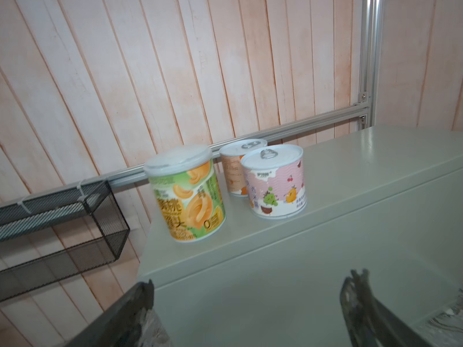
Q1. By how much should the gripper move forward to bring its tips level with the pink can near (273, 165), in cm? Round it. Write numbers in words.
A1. Thirteen centimetres

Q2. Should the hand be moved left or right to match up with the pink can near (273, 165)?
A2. Right

